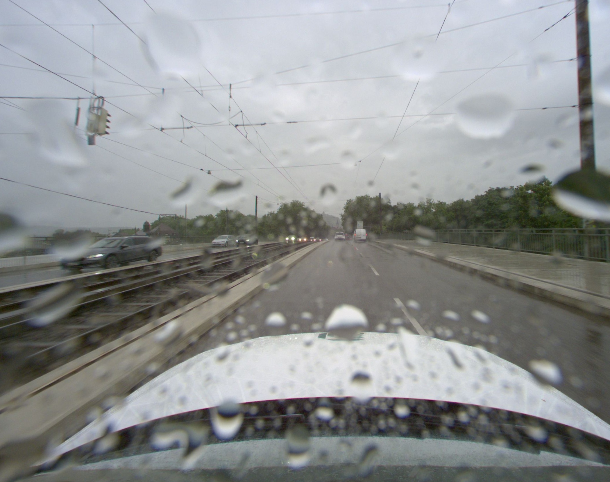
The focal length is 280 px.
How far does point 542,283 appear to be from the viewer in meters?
6.10

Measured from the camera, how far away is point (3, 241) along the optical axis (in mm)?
19397

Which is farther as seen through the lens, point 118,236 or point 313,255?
point 118,236

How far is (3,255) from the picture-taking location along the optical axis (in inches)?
765

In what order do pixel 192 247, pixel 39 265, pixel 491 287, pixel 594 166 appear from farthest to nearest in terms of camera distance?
pixel 192 247
pixel 39 265
pixel 594 166
pixel 491 287

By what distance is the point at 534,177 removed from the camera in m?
44.9

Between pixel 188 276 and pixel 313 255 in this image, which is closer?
pixel 188 276

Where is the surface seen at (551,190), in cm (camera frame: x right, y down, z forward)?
(4131, -834, 4227)

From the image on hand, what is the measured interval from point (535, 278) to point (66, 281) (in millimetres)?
13709

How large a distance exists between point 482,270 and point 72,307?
34.4 feet

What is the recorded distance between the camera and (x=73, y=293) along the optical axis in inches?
299

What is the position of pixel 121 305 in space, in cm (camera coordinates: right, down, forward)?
(-370, 129, 635)

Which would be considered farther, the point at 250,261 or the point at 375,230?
the point at 375,230

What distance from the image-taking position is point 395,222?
76957 mm

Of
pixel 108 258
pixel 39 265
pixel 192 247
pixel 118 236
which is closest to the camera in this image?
pixel 108 258

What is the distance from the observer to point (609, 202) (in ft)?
92.2

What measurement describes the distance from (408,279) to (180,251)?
85.5ft

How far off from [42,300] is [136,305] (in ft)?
7.66

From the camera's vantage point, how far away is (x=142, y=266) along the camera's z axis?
13.3 m

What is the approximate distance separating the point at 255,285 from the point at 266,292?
30 centimetres

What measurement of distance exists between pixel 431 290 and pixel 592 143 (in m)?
9.30

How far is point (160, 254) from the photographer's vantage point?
17.4m

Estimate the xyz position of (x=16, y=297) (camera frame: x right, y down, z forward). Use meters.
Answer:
(-6.79, 1.31, 7.68)
